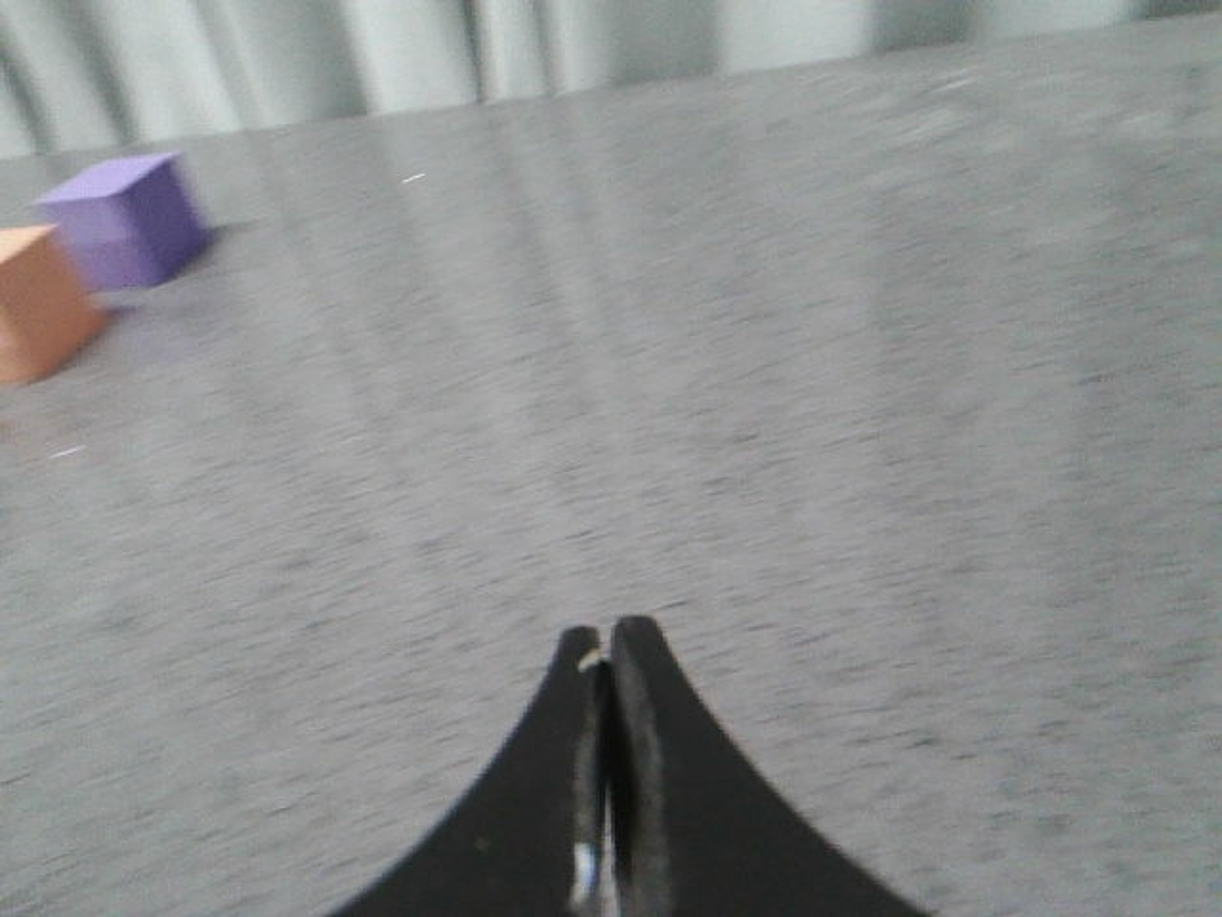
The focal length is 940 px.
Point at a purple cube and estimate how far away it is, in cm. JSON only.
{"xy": [125, 214], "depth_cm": 55.0}
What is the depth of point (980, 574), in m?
0.275
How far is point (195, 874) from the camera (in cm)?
24.7
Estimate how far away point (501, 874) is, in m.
0.065
